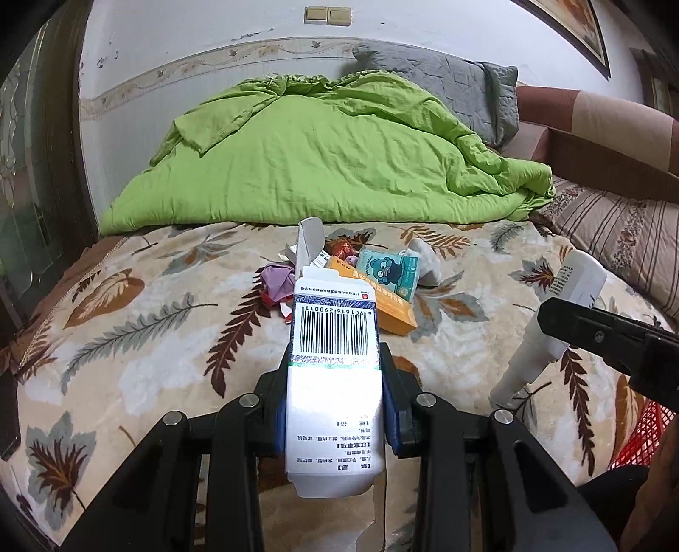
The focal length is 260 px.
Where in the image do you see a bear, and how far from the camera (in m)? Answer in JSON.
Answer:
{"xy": [388, 271], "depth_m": 0.299}

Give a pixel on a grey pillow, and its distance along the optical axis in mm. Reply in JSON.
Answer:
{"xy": [446, 85], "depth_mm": 658}

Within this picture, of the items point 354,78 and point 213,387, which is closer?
point 213,387

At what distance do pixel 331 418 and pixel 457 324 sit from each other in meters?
0.24

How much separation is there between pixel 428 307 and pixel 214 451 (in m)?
0.29

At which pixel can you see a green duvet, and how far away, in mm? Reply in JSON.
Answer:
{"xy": [322, 156], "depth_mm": 565}

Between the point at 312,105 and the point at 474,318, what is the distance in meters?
0.69

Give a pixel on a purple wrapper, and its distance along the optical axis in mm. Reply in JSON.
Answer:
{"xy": [278, 278], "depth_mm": 277}

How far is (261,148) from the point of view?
520 millimetres

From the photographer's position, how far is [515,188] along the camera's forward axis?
22.23 inches

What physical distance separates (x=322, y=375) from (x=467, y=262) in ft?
1.17

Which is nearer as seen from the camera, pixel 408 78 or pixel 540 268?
pixel 540 268

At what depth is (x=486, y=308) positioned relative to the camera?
287 millimetres

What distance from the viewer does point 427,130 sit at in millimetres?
653

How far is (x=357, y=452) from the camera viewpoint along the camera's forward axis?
2.89 inches

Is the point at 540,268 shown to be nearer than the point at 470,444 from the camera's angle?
No

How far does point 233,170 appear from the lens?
0.50 metres

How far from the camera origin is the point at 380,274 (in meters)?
0.30

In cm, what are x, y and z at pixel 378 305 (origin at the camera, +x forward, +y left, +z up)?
(24.4, -3.8, -2.1)

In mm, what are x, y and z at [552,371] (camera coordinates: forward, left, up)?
(192, -224, -92)

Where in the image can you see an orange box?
(382, 301)

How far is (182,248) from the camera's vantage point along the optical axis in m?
0.42

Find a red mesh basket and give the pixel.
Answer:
[640, 432]
